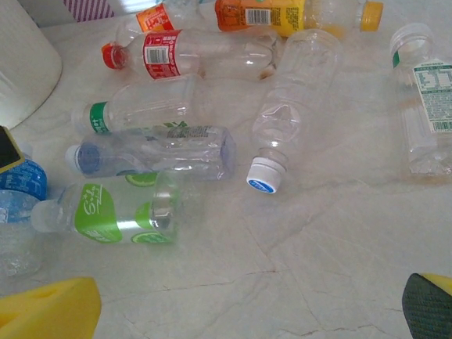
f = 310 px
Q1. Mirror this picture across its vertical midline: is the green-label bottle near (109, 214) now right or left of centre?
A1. Right.

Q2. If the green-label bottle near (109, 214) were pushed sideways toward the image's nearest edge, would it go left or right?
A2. Left.

